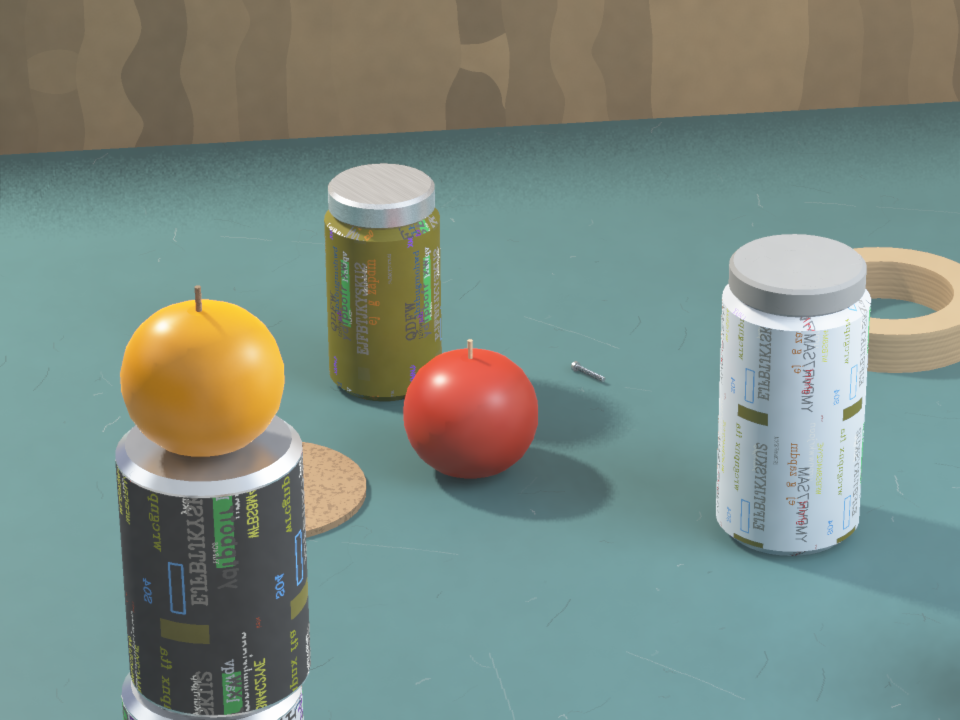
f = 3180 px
Query: Guess how far the can at 215,574 is from the lens. In metres, please. No need to be exact.
Result: Close to 1.2 m.
Query: Depth to the point at 207,291, please. In metres, please. No need to be exact.
Result: Roughly 1.9 m from the viewpoint.
Query: How far from the camera would you say the point at 633,709 is (metres)? No need to be exact.
Result: About 1.5 m.
Query: Determine the distance from the can at 215,574 to the jar at 792,394. In metres, please. No need to be exact.
Result: I'd say 0.4 m.
